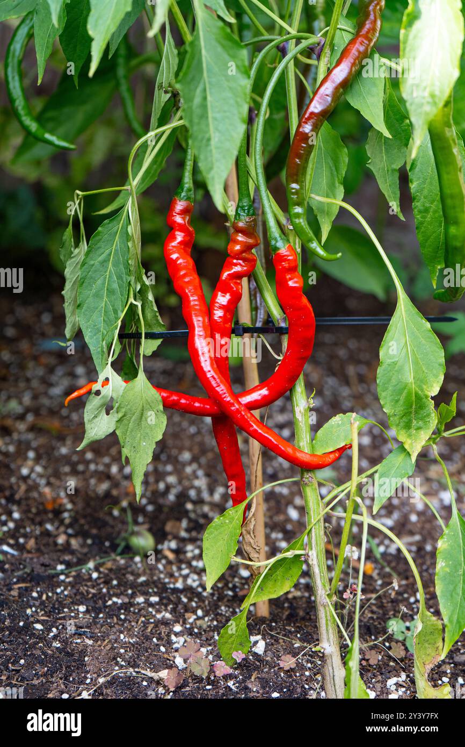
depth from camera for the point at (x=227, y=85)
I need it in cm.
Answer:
44
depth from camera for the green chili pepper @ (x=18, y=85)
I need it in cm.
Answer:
65
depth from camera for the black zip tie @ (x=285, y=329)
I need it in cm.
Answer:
53
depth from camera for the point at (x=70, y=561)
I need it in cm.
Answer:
68
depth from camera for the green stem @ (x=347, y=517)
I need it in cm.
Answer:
50
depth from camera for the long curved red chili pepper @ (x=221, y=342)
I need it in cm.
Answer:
53
